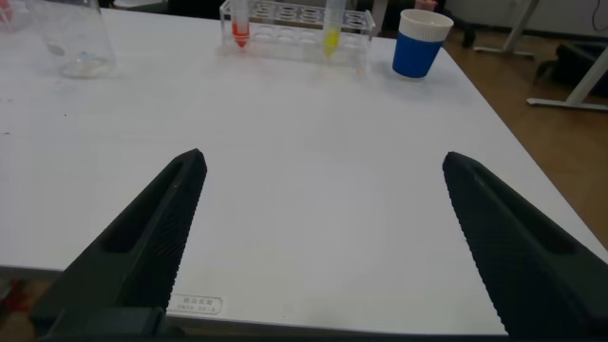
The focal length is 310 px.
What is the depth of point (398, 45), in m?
0.48
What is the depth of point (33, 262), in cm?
22.4
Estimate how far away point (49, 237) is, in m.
0.24
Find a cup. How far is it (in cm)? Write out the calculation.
Position in the image: (425, 27)
Opposite edges: (397, 41), (440, 48)
Span in pixels = sqrt((440 - 397)^2 + (48 - 41)^2) = 44 px
Physical span: about 6.4 cm
Distance = focal length * physical span / span in pixels = 310 * 6.4 / 44 = 45.1 cm
